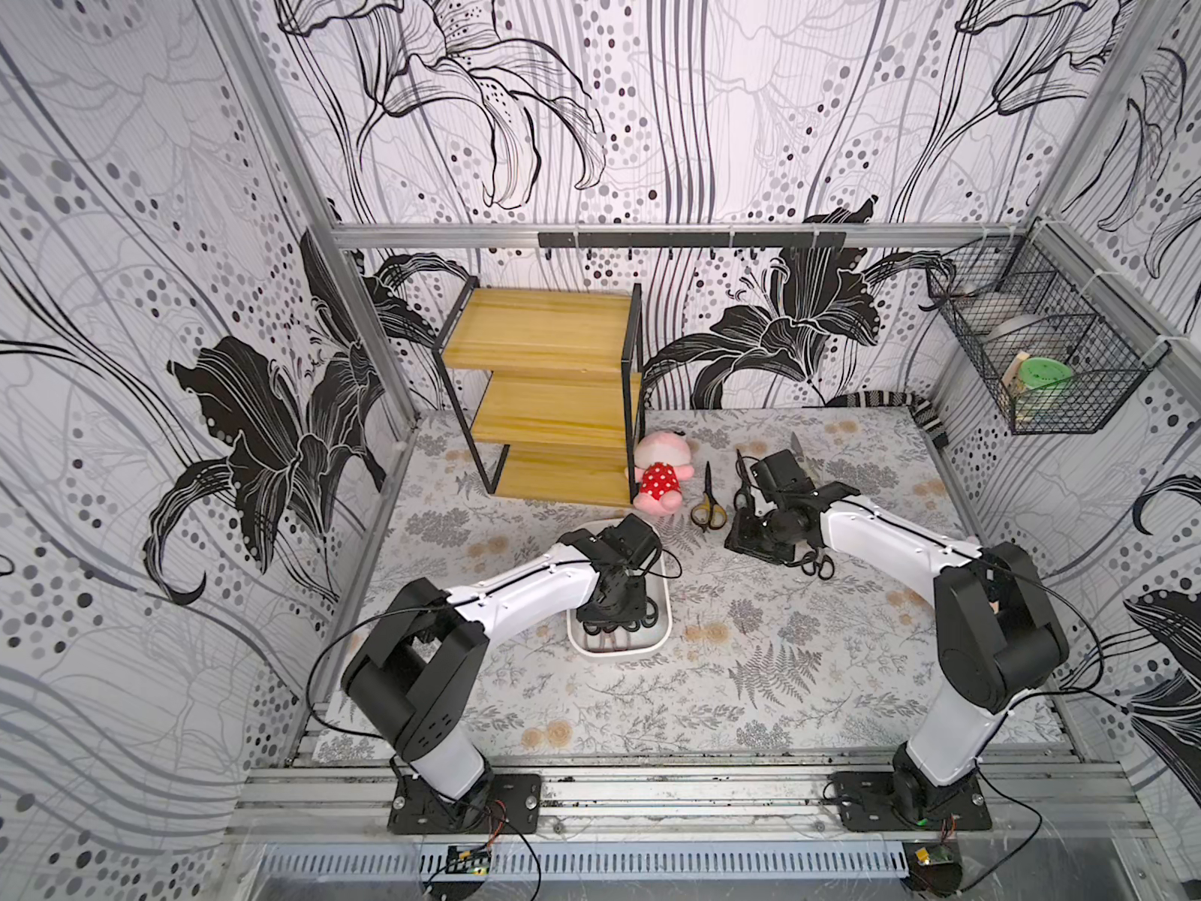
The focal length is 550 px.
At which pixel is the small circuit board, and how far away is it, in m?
(458, 861), 0.736 m
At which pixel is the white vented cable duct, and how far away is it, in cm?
(659, 861), 71.5 cm
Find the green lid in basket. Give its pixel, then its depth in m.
(1035, 371), 0.813 m
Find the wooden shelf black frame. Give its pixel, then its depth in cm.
(545, 387), 106.4 cm
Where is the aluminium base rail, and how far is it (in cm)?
(1030, 801), 75.6 cm
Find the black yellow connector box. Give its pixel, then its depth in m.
(934, 869), 0.718 m
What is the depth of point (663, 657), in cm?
88.7
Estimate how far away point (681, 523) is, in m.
1.055
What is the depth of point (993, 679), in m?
0.471
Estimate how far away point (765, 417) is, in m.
1.234
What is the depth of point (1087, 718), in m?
0.834
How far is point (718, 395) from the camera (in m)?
1.251
